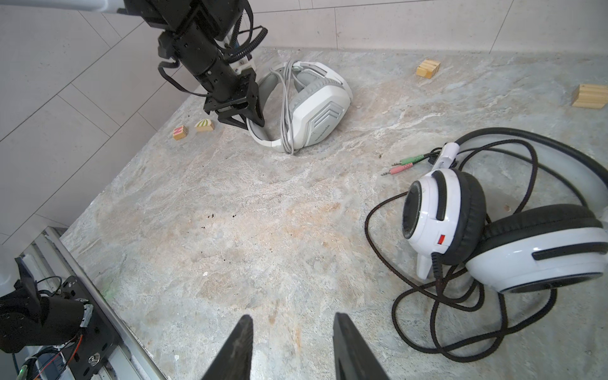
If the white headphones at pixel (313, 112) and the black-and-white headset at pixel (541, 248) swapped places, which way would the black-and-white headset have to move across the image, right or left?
left
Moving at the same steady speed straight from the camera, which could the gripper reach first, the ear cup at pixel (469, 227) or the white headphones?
the ear cup
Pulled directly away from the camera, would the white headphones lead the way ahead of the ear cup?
yes
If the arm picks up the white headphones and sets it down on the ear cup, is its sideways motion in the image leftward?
no
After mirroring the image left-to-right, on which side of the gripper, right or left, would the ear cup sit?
left
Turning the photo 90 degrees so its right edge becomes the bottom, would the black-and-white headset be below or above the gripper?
below
